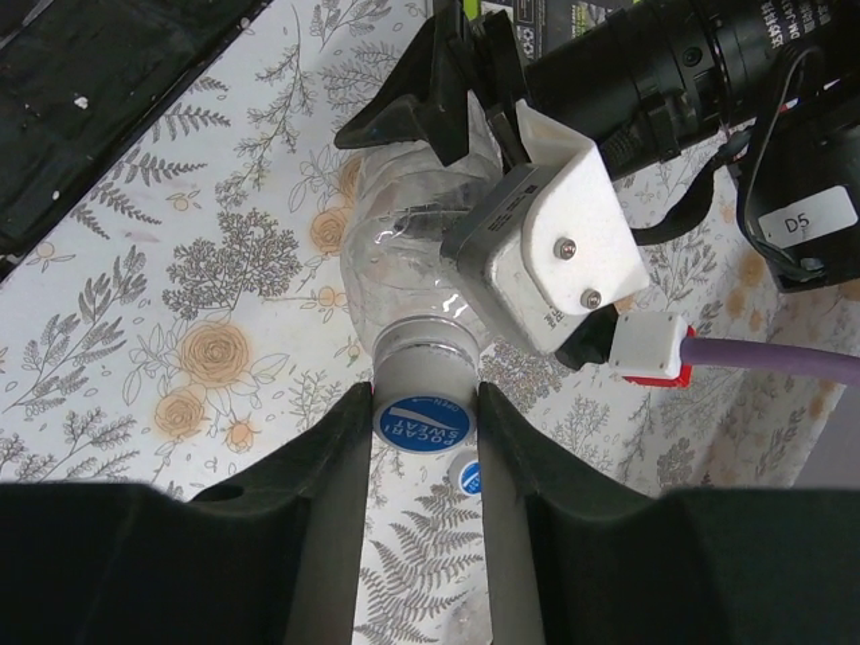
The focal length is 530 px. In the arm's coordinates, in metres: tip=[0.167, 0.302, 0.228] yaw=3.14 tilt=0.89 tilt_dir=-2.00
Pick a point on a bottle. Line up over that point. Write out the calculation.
Bottle: pixel (425, 339)
Spot straight below the gripper: (425, 396)
Offset right in the picture ~ -0.001 m
Offset up in the picture ~ 0.016 m
Picture right, in the arm's axes = (cos(yaw), sin(yaw)) = (cos(3.14), sin(3.14)) = (-1.000, 0.002)
Picture up, in the arm's axes = (-sin(yaw), cos(yaw)) = (-0.002, -1.000)
Move = offset right * picture right + offset up * picture up = -0.001 * (-1.000, 0.002) + 0.016 * (-0.002, -1.000) = (0.001, -0.016) m
Goal = tip + move = (0.167, 0.302) + (0.001, -0.016) = (0.168, 0.286) m
Distance to move = sqrt(0.001**2 + (-0.016)**2) = 0.016 m
Already lined up (within 0.02 m)? 0.016 < 0.02, so yes
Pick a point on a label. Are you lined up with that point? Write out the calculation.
Label: pixel (823, 214)
Spot straight below the gripper: (425, 396)
Offset right in the picture ~ 0.121 m
Offset up in the picture ~ 0.053 m
Picture right, in the arm's axes = (cos(yaw), sin(yaw)) = (cos(3.14), sin(3.14)) = (-1.000, 0.002)
Picture up, in the arm's axes = (-sin(yaw), cos(yaw)) = (-0.002, -1.000)
Move = offset right * picture right + offset up * picture up = 0.121 * (-1.000, 0.002) + 0.053 * (-0.002, -1.000) = (-0.121, -0.053) m
Goal = tip + move = (0.167, 0.302) + (-0.121, -0.053) = (0.046, 0.249) m
Distance to move = sqrt((-0.121)**2 + (-0.053)**2) = 0.132 m
Lined up (within 0.02 m)? 0.132 >= 0.02, so no
